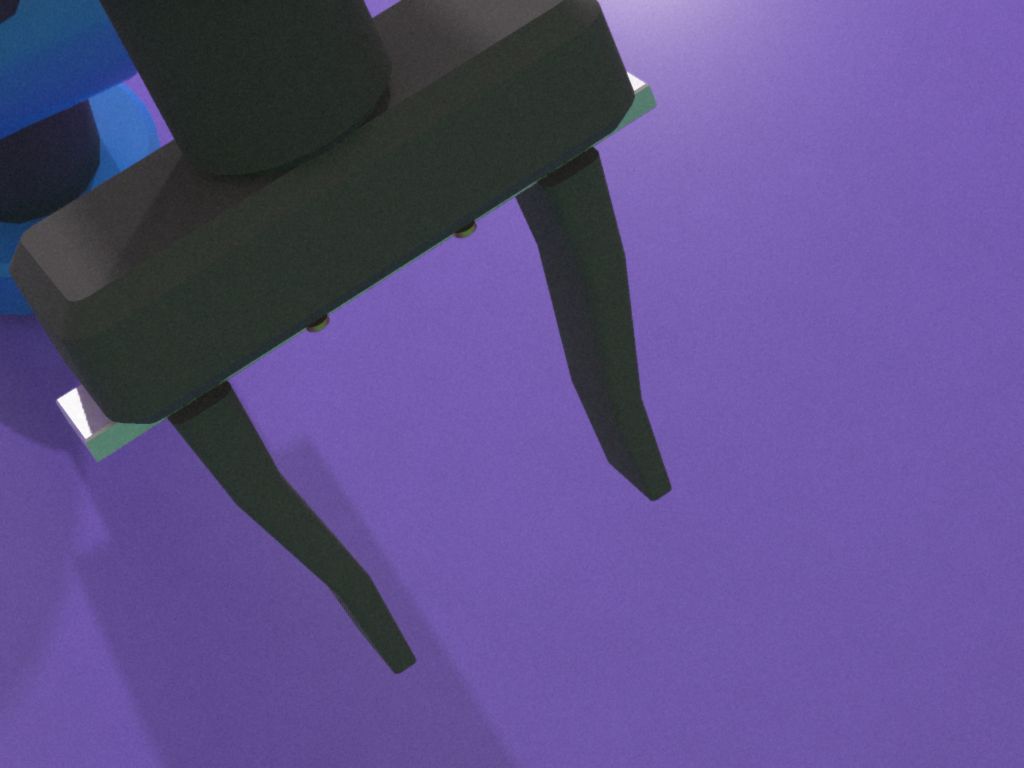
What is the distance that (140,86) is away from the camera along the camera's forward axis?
1.081 metres

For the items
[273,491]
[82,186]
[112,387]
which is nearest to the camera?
[112,387]

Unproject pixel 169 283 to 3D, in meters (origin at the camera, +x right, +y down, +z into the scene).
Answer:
(-0.062, -0.018, 0.442)

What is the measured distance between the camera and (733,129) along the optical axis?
1052mm

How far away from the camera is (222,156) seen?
0.446 m

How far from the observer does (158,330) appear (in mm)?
444

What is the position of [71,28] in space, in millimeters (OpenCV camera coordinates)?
(-166, -134, 918)

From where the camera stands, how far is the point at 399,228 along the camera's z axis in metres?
0.458

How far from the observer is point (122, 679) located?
3.027 ft

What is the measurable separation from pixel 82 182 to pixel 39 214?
0.022 m

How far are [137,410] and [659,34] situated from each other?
0.667 metres

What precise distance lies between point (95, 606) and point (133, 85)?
0.260 m

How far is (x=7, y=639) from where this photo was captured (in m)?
0.934

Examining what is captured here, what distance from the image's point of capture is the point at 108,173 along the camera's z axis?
3.315 ft

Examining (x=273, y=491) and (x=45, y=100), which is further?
(x=45, y=100)

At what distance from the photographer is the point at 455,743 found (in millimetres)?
902

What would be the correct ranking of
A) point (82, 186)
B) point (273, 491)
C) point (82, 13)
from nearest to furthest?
1. point (273, 491)
2. point (82, 13)
3. point (82, 186)

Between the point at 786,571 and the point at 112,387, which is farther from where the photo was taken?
the point at 786,571

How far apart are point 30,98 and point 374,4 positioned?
22.0 centimetres

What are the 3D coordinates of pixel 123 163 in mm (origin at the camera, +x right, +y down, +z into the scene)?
(-161, -92, 1013)

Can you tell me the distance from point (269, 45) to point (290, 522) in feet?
0.342

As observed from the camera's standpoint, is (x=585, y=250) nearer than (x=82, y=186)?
Yes
